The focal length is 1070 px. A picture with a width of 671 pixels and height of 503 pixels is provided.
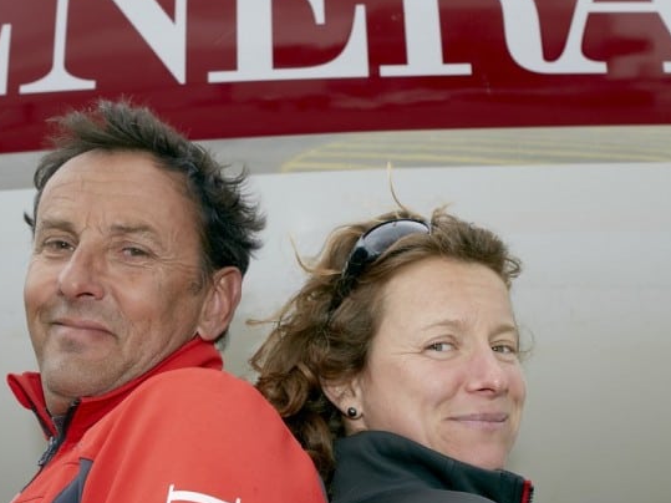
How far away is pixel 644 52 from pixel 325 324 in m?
1.17

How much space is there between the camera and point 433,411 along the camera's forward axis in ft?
3.51

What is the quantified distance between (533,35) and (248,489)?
153 cm

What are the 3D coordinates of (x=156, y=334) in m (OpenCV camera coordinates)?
(-0.20, 0.09, 1.18)

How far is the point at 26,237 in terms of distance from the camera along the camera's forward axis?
2.03 m

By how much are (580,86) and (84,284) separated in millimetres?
1243

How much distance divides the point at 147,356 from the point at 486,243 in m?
0.39

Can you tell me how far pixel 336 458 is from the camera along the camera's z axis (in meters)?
1.07

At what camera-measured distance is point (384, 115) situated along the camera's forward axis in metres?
2.05

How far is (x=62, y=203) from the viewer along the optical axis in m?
1.23

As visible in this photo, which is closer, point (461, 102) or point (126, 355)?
point (126, 355)

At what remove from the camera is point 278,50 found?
208 cm

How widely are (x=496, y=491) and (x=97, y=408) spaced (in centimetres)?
41

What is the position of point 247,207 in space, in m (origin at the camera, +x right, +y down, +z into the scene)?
(-0.12, -0.06, 1.40)

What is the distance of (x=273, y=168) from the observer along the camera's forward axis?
2.05 meters

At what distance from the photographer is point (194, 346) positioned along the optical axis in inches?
44.5

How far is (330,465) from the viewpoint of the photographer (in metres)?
1.13

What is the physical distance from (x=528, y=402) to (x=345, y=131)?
62 cm

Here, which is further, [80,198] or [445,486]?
[80,198]

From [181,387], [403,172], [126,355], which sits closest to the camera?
[181,387]

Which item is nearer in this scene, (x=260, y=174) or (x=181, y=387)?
(x=181, y=387)

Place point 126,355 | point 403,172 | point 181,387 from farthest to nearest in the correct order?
point 403,172 → point 126,355 → point 181,387

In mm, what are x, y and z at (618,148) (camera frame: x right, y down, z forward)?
(538, -195, 2071)
